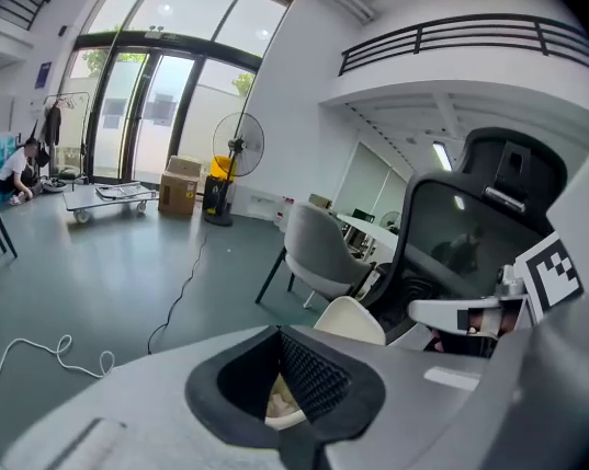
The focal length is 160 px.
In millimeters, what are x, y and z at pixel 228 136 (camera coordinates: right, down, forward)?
(-1106, -1741, 2538)

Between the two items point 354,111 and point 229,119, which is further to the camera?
point 354,111

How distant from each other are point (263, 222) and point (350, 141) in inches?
103.83

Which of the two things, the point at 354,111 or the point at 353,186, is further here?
the point at 353,186

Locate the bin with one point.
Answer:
(284, 401)

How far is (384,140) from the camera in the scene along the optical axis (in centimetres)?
374.0

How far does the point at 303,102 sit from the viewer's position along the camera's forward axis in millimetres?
2586

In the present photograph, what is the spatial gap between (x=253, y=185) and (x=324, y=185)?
1.573 metres

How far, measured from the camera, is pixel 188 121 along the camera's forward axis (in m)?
2.125

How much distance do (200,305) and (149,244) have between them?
0.833 metres

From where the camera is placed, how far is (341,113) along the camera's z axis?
117.49 inches

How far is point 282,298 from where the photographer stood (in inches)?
48.93

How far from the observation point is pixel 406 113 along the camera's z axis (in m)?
2.236

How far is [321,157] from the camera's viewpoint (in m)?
3.243

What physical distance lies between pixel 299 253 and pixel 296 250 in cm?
2.3

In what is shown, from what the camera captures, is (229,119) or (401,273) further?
(229,119)

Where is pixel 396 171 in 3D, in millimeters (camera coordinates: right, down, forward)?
(3116, -1954, 4576)

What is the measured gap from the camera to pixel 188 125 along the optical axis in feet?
7.072
